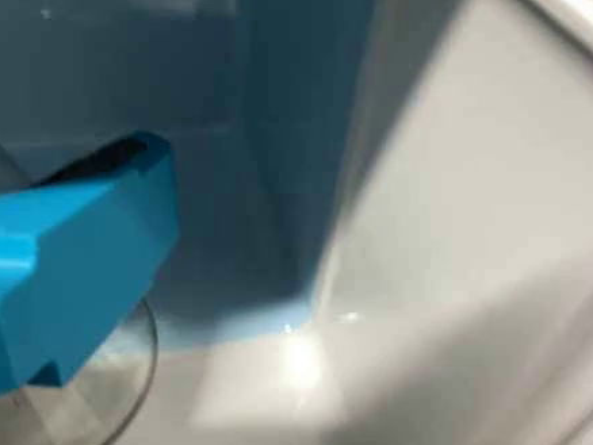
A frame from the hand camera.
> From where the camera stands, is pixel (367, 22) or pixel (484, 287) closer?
pixel (484, 287)
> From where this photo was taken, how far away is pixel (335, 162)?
approximately 173 millimeters
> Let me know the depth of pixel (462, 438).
approximately 133 millimeters
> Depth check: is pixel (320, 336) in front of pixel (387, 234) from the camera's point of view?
no
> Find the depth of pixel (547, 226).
approximately 100 millimeters
